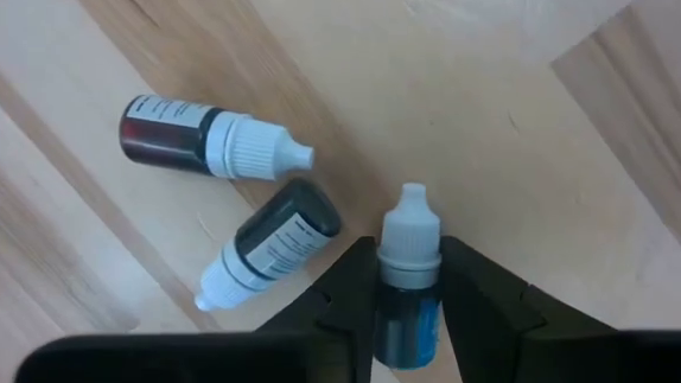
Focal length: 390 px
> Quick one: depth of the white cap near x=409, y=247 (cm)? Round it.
around 10 centimeters
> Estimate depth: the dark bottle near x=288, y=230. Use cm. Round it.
around 10 centimeters
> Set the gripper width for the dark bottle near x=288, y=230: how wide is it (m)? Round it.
around 0.02 meters
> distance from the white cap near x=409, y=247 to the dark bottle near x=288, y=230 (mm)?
around 33 millimeters
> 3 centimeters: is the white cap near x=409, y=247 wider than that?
no
